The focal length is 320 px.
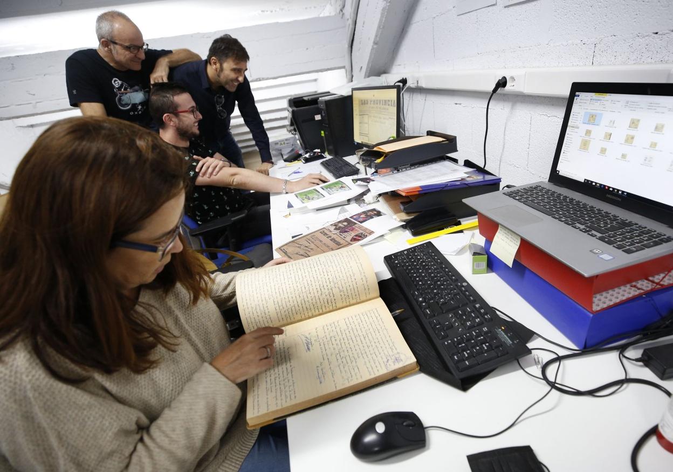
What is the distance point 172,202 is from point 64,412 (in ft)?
1.12

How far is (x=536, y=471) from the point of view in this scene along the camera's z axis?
1.39 feet

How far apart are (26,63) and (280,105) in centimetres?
194

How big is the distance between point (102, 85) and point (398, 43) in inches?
71.5

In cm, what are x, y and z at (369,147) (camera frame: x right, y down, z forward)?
(20, -54, 194)

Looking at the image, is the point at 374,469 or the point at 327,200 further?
the point at 327,200

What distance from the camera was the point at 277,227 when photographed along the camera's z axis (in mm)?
1292

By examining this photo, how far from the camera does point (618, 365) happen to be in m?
0.56

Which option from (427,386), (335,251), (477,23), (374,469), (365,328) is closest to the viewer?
(374,469)

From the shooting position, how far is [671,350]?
0.54 metres

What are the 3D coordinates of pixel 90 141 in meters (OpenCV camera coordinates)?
(-0.36, -0.14, 0.46)

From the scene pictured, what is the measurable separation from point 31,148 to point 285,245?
2.36 ft

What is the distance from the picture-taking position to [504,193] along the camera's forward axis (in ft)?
2.85

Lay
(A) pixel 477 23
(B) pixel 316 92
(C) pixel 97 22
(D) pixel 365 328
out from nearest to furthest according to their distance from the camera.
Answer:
1. (D) pixel 365 328
2. (A) pixel 477 23
3. (C) pixel 97 22
4. (B) pixel 316 92

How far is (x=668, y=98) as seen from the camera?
59 centimetres

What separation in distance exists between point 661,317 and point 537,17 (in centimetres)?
93

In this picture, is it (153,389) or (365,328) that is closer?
(153,389)

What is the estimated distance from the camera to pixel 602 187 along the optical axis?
74cm

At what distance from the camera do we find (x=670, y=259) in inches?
22.2

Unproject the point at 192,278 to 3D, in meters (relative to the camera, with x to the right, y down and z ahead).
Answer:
(-0.34, 0.10, 0.76)

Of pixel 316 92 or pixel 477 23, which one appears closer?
pixel 477 23

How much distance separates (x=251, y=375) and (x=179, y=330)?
204 millimetres

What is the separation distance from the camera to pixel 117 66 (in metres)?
1.87
